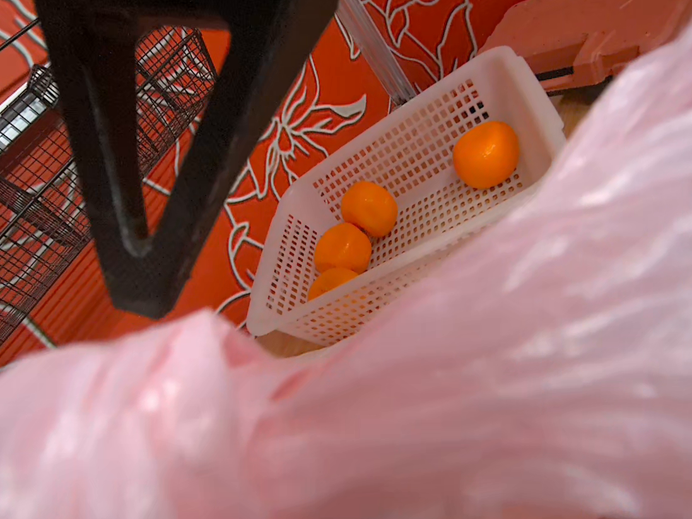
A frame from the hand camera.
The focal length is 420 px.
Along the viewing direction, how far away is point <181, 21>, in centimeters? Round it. Around 9 cm.
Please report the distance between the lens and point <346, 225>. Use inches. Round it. 22 in from the camera.
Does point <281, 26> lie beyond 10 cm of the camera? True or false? false
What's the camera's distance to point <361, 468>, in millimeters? Looks like 74 mm.
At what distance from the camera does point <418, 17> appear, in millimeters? Looks like 752 mm.
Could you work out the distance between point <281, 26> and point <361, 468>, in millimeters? Around 77 mm, point to point.
